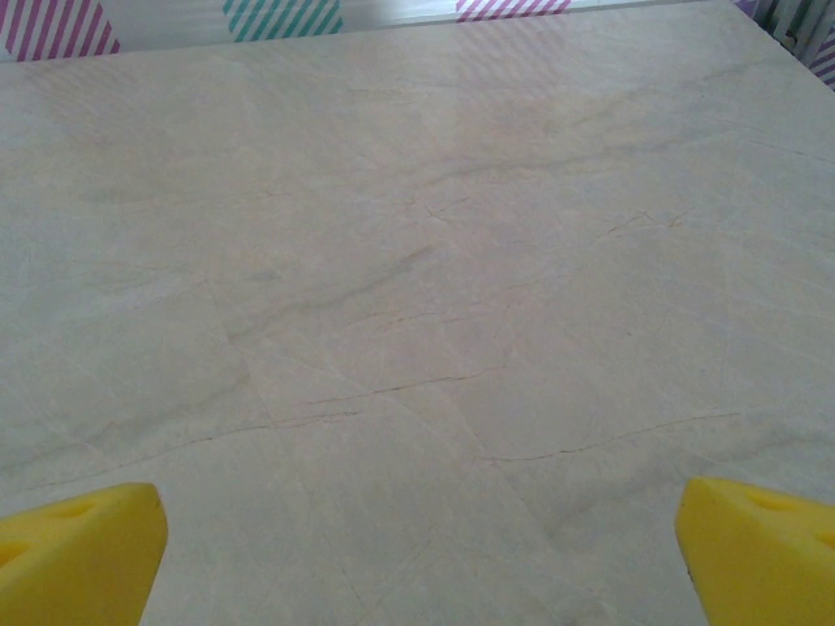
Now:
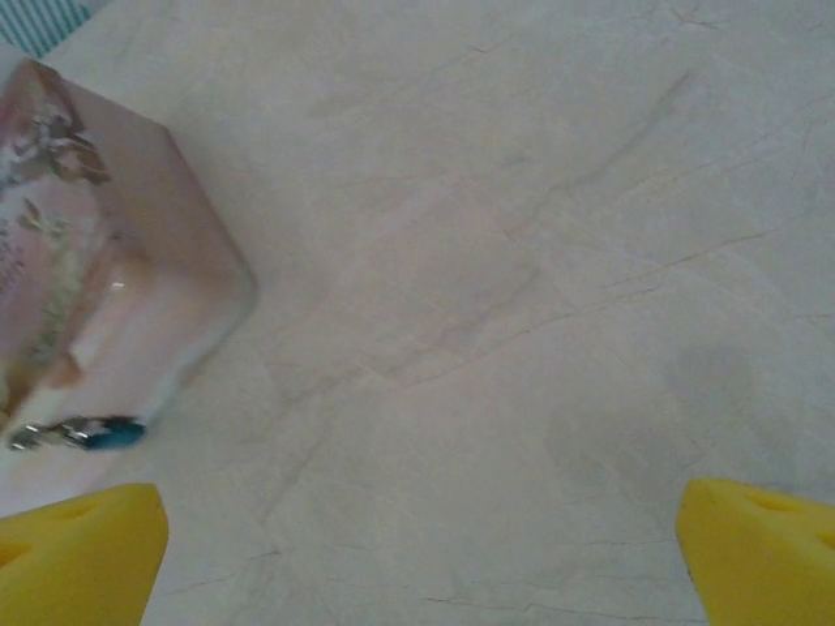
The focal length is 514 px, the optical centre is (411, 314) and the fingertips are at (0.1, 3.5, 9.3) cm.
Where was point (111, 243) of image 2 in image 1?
out of view
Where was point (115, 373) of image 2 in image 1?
out of view
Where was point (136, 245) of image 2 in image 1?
out of view
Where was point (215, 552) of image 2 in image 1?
out of view
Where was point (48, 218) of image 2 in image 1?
out of view
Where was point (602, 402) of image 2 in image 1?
[265, 533]
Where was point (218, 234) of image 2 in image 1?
out of view
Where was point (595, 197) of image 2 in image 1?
[327, 321]
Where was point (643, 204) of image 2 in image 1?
[369, 334]
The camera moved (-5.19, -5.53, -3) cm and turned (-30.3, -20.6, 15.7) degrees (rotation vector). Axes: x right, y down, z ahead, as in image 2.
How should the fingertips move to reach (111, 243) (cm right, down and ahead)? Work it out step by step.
In image 1: out of view, so can't triangulate
Estimated depth ≈ 22.9 cm
Right of the camera = (x - centre x) · depth / focal length = (111 - 411) · 22.9 / 514 = -13.4 cm
Down from the camera = (y - centre y) · depth / focal length = (243 - 314) · 22.9 / 514 = -3.2 cm
Offset = (right, down, depth) - fingertips = (-13.4, -3.2, 22.9) - (0.1, 3.5, 9.3) = (-13.5, -6.7, 13.6) cm
Would the fingertips close on that exact spot? no
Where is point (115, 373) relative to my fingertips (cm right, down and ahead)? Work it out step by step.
In image 1: out of view, so can't triangulate
Estimated depth ≈ 26.5 cm
Right of the camera ≈ -15.4 cm
Down from the camera ≈ 3.1 cm
Offset = (right, down, depth) - fingertips = (-15.4, 3.1, 26.5) - (0.1, 3.5, 9.3) = (-15.5, -0.4, 17.2) cm
Would the fingertips close on that exact spot? no
